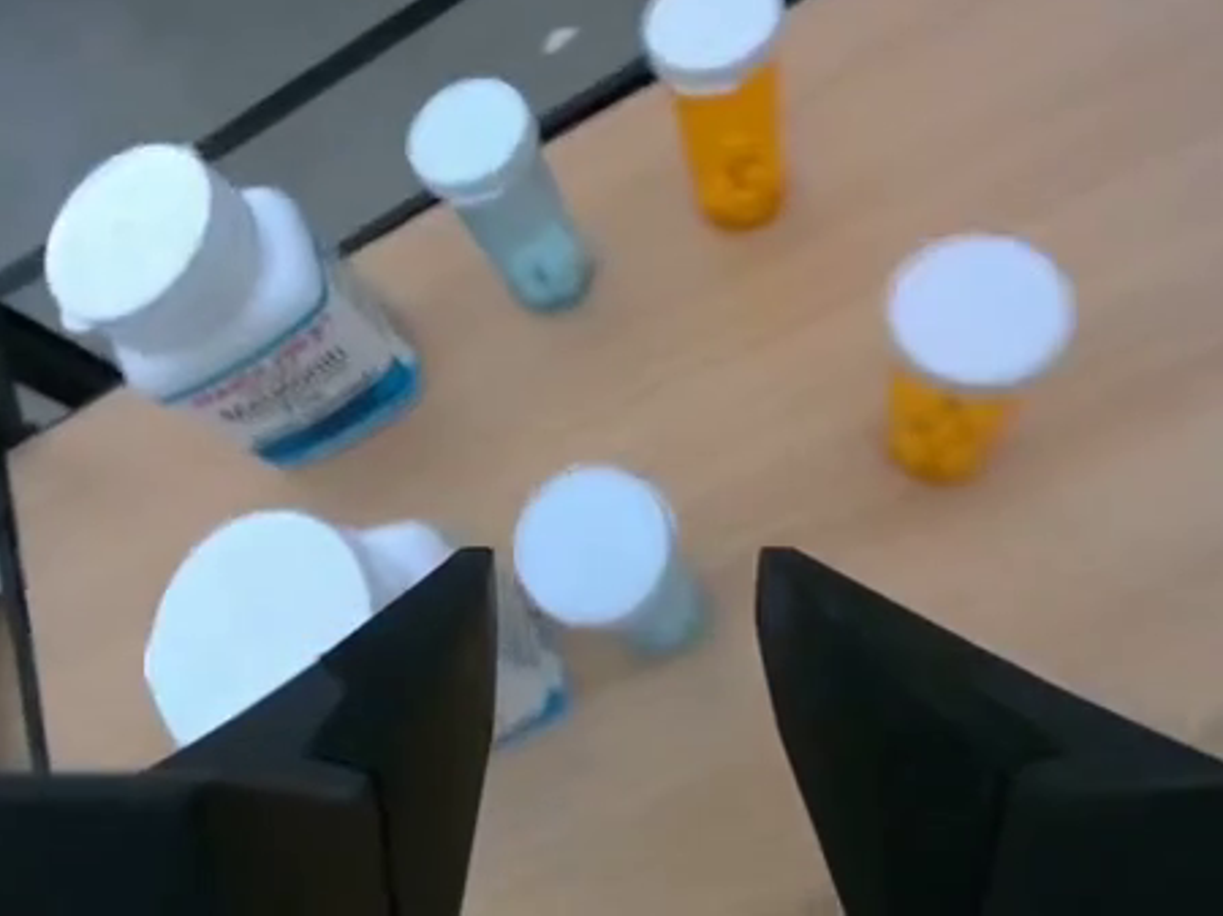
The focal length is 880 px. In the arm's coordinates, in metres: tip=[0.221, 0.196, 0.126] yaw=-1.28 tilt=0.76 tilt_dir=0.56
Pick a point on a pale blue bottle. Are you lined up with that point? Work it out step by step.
Pale blue bottle: at (601, 561)
Spot straight below the gripper: (692, 671)
Error right in the image ≈ -0.008 m
Error up in the image ≈ 0.012 m
Image right, in the arm's axes = (cos(yaw), sin(yaw)) = (cos(-1.28), sin(-1.28)) = (0.287, -0.958)
Image up, in the arm's axes = (-sin(yaw), cos(yaw)) = (0.958, 0.287)
Move = error right × image right + error up × image up = -0.008 × (0.287, -0.958) + 0.012 × (0.958, 0.287) = (0.009, 0.011) m
Goal = tip + move = (0.221, 0.196) + (0.009, 0.011) = (0.230, 0.207) m
Length of the move = √(0.009² + 0.011²) = 0.014 m
Lined up (within 0.02 m)? 0.014 < 0.02, so yes
